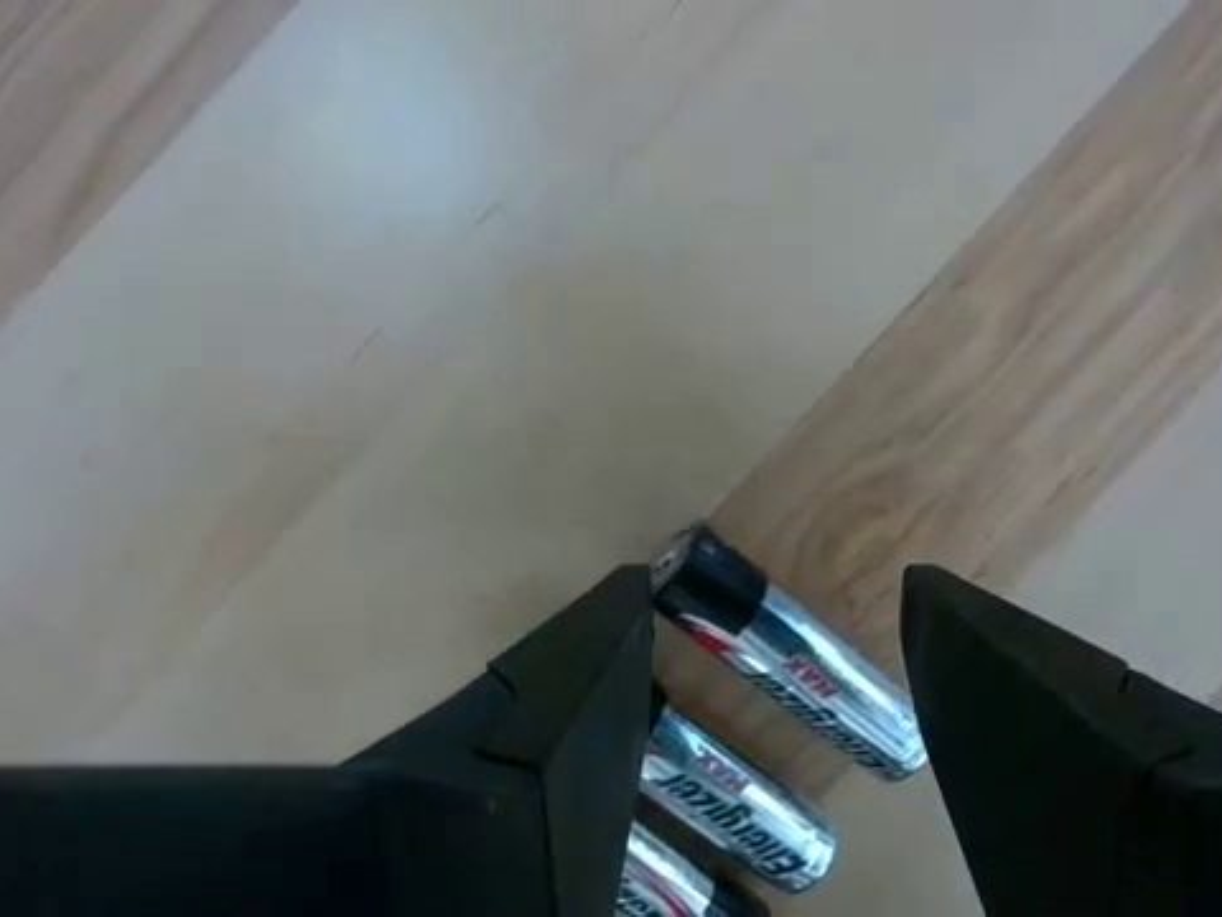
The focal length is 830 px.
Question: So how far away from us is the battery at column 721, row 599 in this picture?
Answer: Close to 11.7 centimeters.

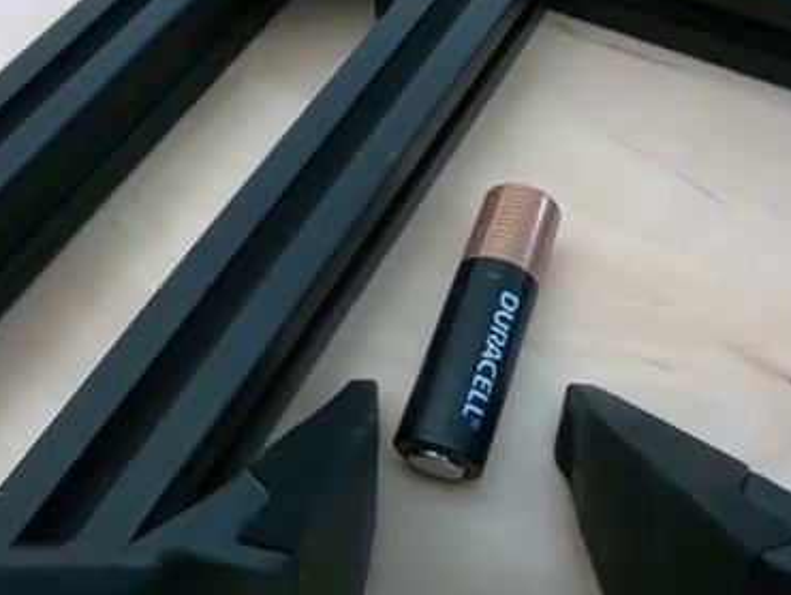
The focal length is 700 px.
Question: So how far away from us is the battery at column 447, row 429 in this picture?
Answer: Close to 9.6 centimeters.

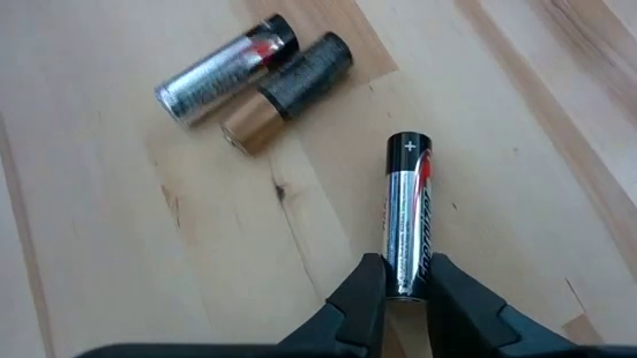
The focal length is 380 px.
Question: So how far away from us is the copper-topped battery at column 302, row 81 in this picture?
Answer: Close to 10.7 centimeters.

